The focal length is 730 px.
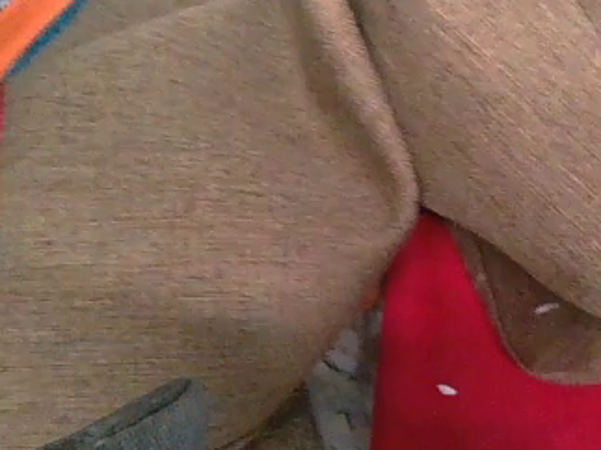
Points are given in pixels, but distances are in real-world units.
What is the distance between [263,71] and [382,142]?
0.059 metres

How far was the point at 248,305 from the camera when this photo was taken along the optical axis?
0.181m

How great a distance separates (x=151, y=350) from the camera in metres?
0.178

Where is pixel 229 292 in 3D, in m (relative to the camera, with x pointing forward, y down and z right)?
(0.181, 0.017, -0.017)

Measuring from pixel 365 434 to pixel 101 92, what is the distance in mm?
123

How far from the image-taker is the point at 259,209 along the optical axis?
0.620 ft

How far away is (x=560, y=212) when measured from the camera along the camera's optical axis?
0.532 ft

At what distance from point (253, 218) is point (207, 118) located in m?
0.037

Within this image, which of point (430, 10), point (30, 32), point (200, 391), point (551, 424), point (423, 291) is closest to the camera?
point (200, 391)

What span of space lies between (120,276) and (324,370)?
8.3 cm

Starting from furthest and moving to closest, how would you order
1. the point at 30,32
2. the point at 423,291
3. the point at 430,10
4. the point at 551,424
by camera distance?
the point at 30,32 > the point at 423,291 > the point at 551,424 > the point at 430,10

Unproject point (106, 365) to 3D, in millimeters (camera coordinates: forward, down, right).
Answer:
(178, 33, -45)

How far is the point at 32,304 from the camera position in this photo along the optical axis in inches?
7.26

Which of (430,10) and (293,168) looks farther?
(293,168)

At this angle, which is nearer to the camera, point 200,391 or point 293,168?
point 200,391

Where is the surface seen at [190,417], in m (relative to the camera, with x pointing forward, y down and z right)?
(0.144, 0.038, -0.021)

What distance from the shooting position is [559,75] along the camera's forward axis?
0.550 feet

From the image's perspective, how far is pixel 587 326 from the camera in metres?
0.176

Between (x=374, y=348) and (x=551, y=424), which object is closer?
(x=551, y=424)

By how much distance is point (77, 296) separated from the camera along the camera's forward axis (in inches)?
7.22

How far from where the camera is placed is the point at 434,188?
0.188 metres

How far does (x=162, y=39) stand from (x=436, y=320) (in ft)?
0.374

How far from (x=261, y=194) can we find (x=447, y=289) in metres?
0.071
